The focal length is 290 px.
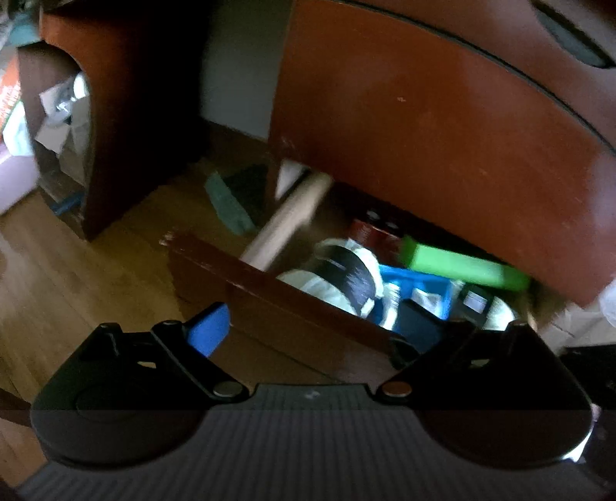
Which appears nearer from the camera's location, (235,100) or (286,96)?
(286,96)

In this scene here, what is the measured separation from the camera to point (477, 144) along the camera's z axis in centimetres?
20.4

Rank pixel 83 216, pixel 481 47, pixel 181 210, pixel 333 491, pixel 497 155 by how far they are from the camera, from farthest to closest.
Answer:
pixel 181 210
pixel 83 216
pixel 497 155
pixel 481 47
pixel 333 491

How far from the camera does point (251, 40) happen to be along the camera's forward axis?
0.719 m

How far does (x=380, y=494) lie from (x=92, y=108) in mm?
837

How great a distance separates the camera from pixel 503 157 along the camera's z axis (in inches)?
7.85

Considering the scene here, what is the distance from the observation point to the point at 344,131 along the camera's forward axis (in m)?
0.247

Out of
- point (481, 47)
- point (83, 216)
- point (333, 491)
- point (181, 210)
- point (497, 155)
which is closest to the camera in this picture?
point (333, 491)

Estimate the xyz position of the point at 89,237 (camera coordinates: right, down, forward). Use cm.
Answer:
(-65.9, -4.6, 64.9)

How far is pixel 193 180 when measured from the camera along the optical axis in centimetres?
90.7

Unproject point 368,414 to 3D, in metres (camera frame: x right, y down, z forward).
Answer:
(0.012, 0.035, 0.054)

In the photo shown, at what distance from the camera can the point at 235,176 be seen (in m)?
0.903

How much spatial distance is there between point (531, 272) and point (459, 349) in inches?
10.12

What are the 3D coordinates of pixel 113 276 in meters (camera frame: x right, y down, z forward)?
(-0.524, 0.062, 0.610)

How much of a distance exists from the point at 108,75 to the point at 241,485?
0.816m

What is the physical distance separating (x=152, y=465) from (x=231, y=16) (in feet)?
3.468

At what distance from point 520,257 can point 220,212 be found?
2.577 ft

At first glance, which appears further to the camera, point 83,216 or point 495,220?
point 83,216

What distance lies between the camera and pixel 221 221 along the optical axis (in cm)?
81.6

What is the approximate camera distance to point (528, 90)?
154 millimetres

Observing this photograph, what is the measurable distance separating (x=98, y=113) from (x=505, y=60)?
0.812m

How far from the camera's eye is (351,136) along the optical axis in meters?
0.248
